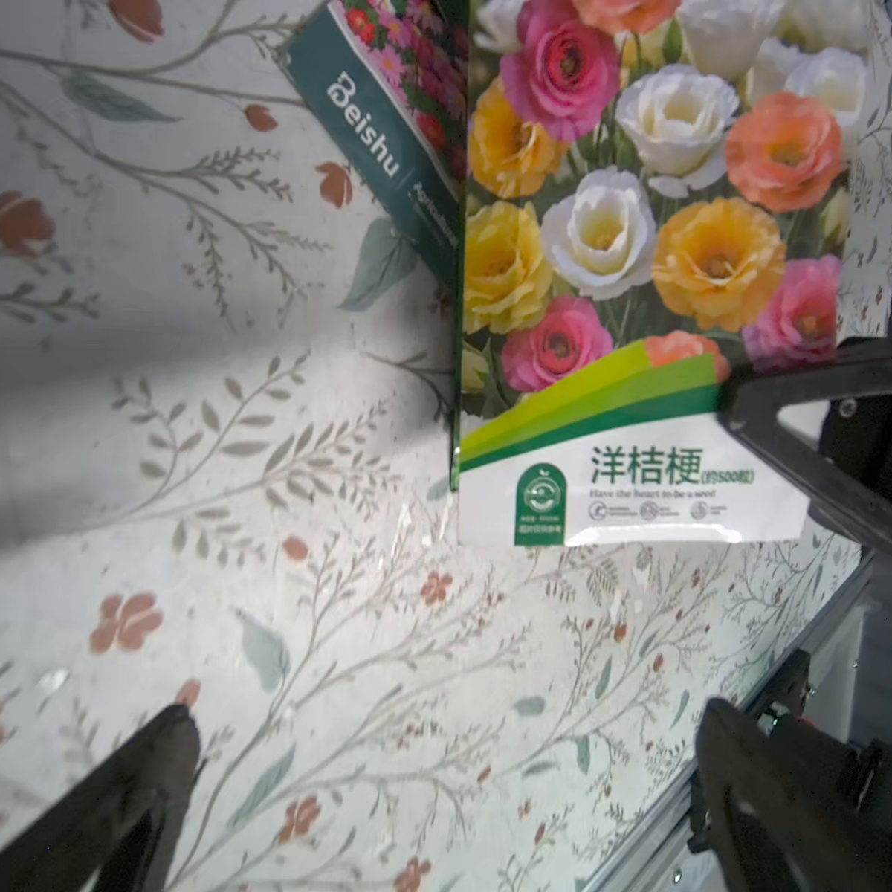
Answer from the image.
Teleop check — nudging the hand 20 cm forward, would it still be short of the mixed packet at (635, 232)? no
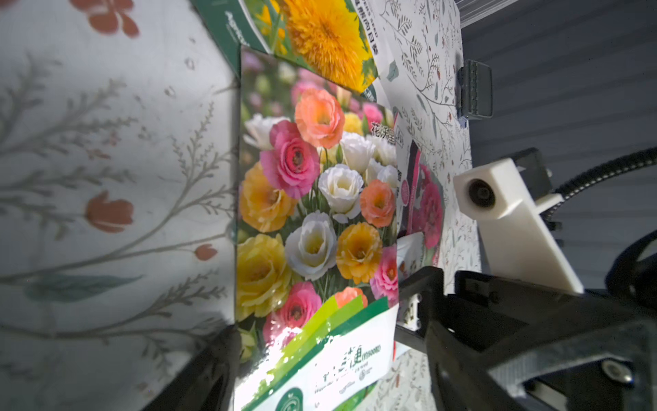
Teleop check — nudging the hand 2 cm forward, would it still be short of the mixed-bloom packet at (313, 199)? yes
